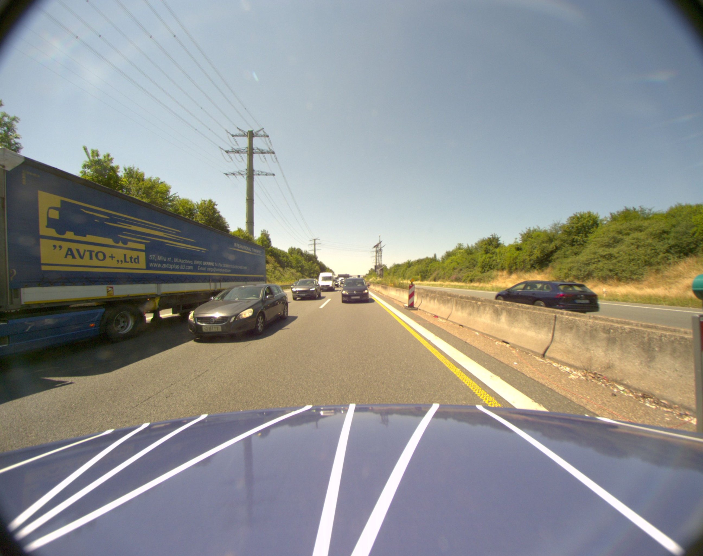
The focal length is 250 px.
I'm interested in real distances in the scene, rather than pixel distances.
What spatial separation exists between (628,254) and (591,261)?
130 inches

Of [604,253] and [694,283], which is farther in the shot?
[604,253]

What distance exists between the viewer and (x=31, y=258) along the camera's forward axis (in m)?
4.77

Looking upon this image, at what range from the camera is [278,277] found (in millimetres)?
54966

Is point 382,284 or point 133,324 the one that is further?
point 382,284

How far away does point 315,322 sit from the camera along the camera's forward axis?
967 centimetres

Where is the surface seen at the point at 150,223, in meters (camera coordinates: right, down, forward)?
(-6.27, -1.77, 7.66)

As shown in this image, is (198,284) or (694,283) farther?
(694,283)

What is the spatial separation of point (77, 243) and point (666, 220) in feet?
142

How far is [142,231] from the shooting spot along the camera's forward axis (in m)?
7.35

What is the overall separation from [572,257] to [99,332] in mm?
39625

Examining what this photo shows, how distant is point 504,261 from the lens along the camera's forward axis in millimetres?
45738

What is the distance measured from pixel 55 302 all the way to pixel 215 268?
611 cm

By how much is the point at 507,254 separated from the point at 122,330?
51.4 metres

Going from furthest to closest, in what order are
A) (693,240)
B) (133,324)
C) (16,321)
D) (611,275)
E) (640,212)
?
(640,212), (611,275), (693,240), (133,324), (16,321)

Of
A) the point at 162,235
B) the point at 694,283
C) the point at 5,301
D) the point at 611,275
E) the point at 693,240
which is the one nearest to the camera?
the point at 5,301

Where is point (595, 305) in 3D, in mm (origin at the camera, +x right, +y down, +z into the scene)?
(7761, 778, 7911)

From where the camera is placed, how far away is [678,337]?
697 centimetres

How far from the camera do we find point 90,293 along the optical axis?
5800 millimetres

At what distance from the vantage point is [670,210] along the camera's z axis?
25571 mm

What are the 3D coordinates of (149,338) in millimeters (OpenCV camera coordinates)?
(-6342, 1784, 7704)

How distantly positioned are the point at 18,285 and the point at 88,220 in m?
1.97

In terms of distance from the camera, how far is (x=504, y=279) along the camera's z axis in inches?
1623
